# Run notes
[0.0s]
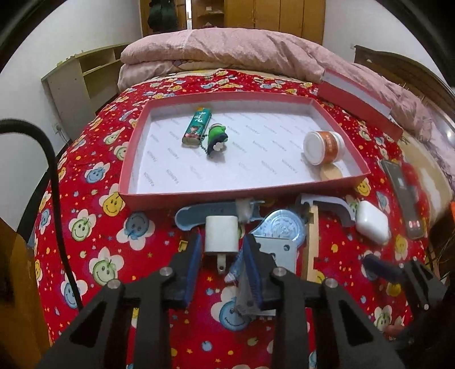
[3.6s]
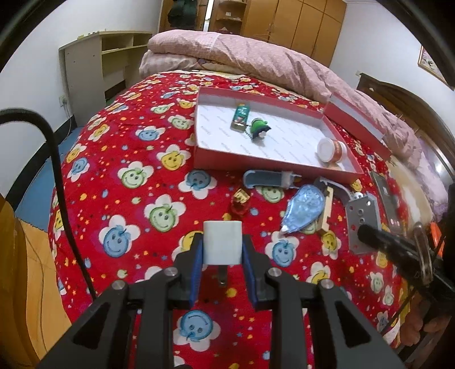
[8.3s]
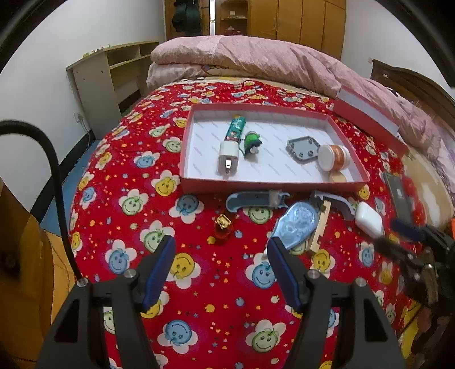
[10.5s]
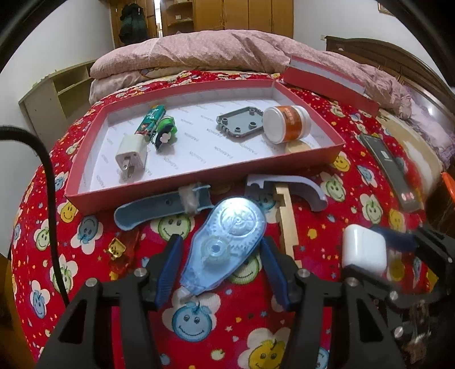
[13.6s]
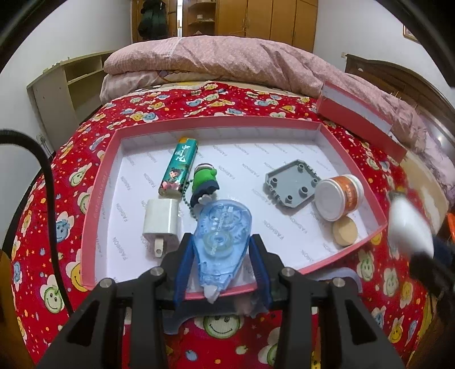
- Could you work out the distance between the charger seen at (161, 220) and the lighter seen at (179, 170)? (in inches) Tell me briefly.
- That's roughly 2.5 inches.
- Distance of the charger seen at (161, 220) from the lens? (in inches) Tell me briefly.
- Around 4.6 inches.
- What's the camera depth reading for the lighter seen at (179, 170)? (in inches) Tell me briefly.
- Maybe 6.4 inches.
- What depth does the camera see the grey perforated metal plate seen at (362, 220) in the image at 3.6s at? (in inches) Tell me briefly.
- Its depth is about 5.6 inches.
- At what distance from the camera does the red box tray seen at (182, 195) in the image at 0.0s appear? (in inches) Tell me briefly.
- 5.3 inches from the camera.
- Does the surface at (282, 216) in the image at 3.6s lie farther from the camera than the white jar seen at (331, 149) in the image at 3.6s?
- nope
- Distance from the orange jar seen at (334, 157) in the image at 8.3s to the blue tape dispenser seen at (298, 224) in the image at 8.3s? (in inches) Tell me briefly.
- It's about 4.6 inches.
